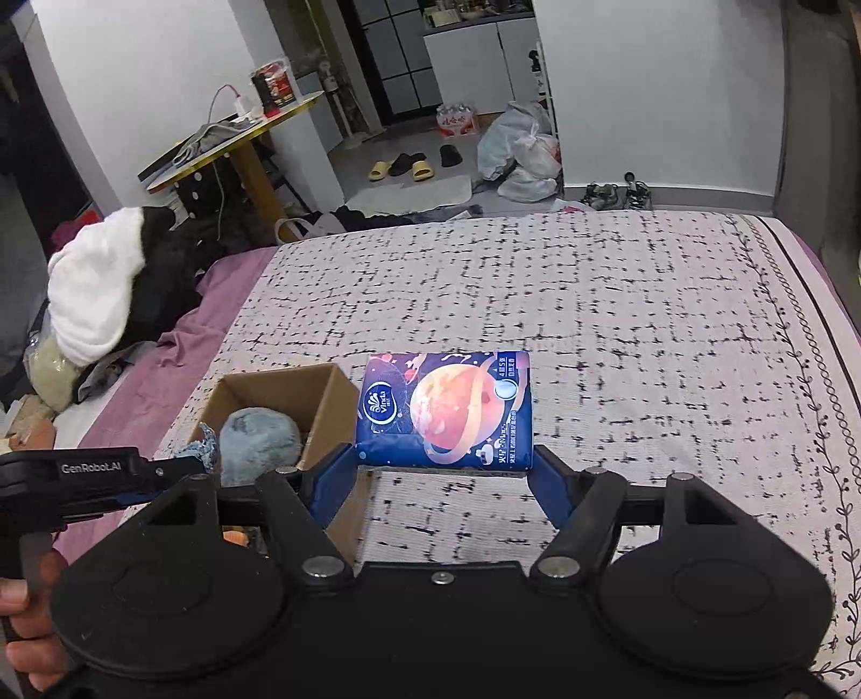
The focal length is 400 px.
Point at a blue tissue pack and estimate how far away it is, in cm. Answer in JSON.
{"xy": [437, 411], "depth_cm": 13.6}
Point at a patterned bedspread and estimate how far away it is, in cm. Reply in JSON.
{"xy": [692, 343], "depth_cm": 35.8}
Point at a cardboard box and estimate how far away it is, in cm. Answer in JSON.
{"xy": [303, 397], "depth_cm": 35.2}
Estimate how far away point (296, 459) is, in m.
0.33
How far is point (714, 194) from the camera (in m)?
1.18
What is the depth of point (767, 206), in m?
1.12
